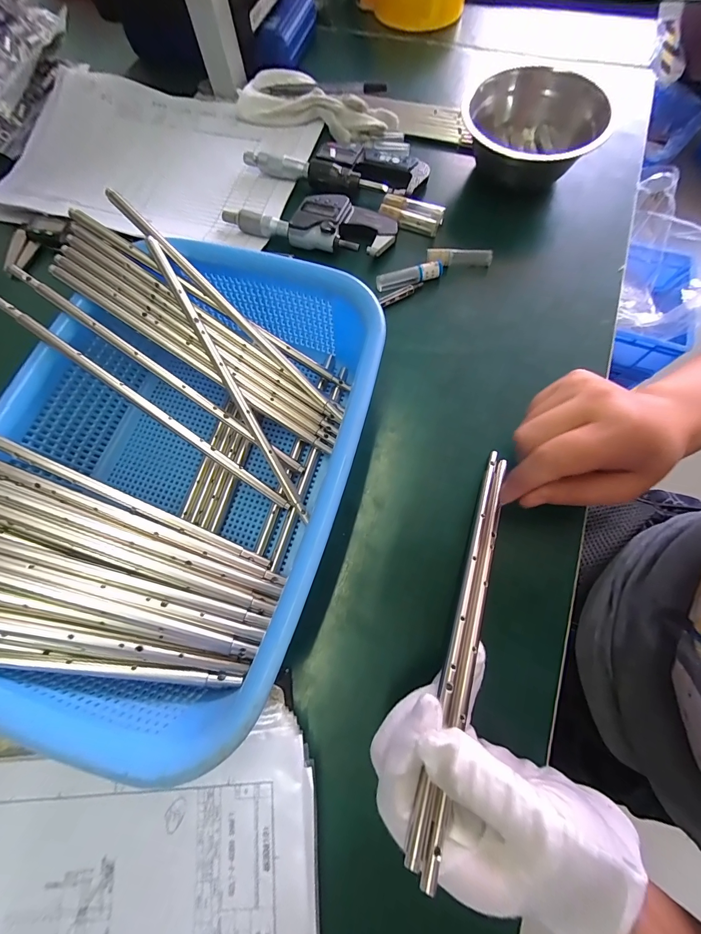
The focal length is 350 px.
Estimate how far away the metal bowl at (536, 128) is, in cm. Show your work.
Endpoints: (461, 115), (612, 115)
Physical size ≈ 14.4 cm
Apparent size = 612 - 461 = 151 px
Distance = focal length × physical size / apparent size = 350 × 14.4 / 151 = 33.4 cm
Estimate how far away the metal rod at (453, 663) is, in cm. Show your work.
Endpoints: (496, 453), (409, 870)
Physical size ≈ 23.6 cm
Apparent size = √((496 - 409)² + (870 - 453)²) = 426 px
Distance = focal length × physical size / apparent size = 350 × 23.6 / 426 = 19.4 cm
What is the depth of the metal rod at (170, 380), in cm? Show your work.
Endpoints: (7, 267), (301, 473)
Physical size ≈ 23.8 cm
Apparent size = √((301 - 7)² + (473 - 267)²) = 359 px
Distance = focal length × physical size / apparent size = 350 × 23.8 / 359 = 23.2 cm
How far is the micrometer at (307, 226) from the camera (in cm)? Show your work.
Endpoints: (222, 211), (399, 229)
Physical size ≈ 16.4 cm
Apparent size = √((399 - 222)² + (229 - 211)²) = 178 px
Distance = focal length × physical size / apparent size = 350 × 16.4 / 178 = 32.2 cm
